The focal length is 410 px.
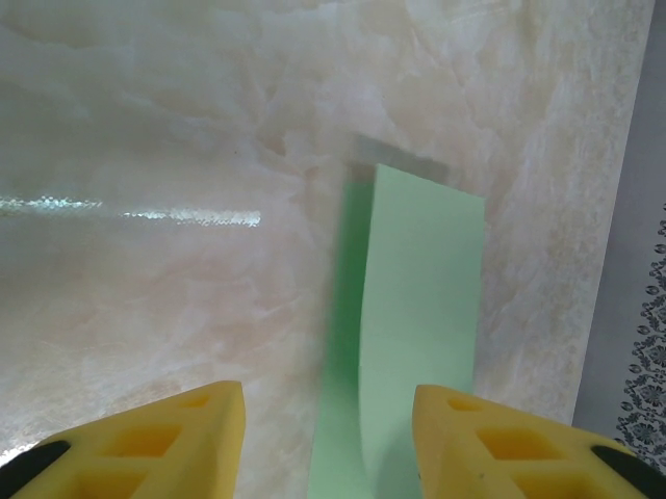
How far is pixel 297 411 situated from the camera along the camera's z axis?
186 mm

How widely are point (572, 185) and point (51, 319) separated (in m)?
0.43

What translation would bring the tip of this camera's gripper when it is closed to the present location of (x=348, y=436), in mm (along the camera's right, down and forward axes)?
(11, 62, 121)

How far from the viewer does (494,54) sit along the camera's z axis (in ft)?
0.82

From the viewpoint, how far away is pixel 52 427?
0.12 metres

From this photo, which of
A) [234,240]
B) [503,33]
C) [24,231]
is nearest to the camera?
[24,231]

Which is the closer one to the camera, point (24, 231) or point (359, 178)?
point (24, 231)

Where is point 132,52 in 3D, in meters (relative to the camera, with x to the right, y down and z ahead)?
(-0.055, -0.057, 0.114)

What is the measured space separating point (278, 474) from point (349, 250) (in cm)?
10.7

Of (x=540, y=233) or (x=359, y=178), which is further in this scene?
(x=540, y=233)

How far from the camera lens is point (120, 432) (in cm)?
6.8

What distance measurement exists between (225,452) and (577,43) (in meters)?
0.41

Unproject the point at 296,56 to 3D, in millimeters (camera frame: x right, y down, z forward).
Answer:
(-11, -73, 152)

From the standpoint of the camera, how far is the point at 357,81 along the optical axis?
17.6 cm

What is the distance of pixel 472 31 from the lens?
229 millimetres

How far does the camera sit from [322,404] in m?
0.20

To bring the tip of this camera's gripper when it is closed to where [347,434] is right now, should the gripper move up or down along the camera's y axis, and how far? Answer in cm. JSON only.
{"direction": "down", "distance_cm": 6.1}

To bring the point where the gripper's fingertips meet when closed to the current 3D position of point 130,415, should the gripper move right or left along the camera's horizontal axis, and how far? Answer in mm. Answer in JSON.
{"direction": "left", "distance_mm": 36}

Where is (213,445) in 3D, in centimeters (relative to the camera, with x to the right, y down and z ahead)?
(-2.0, 3.4, 7.1)

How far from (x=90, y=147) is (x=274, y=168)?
0.06 m

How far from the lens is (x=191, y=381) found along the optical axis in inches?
5.74

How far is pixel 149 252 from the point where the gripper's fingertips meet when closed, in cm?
7.4

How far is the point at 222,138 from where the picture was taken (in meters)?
0.14

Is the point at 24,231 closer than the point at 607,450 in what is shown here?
No

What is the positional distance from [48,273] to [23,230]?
13 mm

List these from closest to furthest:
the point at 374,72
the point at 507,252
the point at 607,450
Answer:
the point at 607,450
the point at 374,72
the point at 507,252

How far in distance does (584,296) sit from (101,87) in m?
0.55
